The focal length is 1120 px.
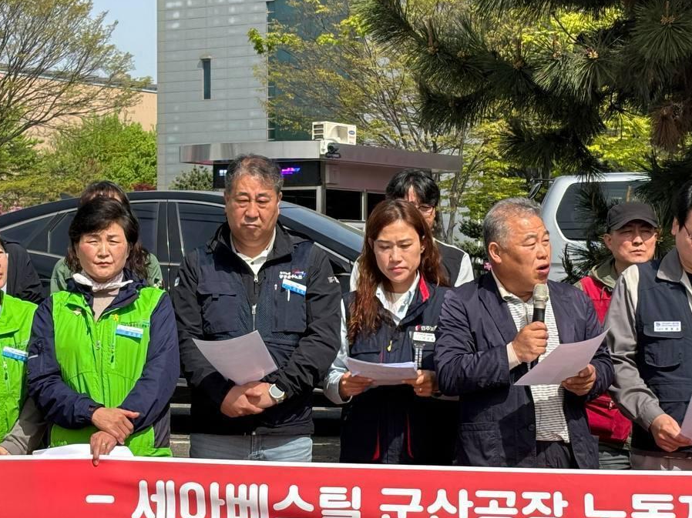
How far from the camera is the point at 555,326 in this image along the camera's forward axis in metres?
4.01

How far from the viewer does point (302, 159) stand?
17407 millimetres

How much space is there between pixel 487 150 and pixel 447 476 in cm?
2100

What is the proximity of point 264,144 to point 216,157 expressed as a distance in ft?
5.44

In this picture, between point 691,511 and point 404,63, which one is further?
point 404,63

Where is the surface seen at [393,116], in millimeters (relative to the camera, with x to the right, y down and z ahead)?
(1168, -3511, 27460)

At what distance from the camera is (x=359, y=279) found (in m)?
4.42

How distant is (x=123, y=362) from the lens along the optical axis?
14.0ft

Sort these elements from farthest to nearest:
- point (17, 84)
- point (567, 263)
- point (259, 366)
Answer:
point (17, 84), point (567, 263), point (259, 366)

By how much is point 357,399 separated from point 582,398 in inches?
34.0

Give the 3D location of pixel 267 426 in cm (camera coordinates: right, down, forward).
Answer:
(-30, 66, 438)

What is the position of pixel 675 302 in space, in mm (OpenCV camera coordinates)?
(1218, 160, 4086)

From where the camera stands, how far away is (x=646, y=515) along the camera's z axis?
3.50 metres

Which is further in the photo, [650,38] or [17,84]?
[17,84]

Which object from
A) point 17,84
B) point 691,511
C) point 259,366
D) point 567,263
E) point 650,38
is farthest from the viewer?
point 17,84

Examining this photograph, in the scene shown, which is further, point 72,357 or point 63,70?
point 63,70

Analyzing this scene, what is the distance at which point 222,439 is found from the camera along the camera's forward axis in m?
4.42

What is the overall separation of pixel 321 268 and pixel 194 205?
13.2 ft

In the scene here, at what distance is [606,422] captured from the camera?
4.81 meters

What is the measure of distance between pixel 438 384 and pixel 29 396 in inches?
62.1

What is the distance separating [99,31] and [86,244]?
96.3ft

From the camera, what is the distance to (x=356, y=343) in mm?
4320

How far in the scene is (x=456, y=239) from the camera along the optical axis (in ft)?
87.8
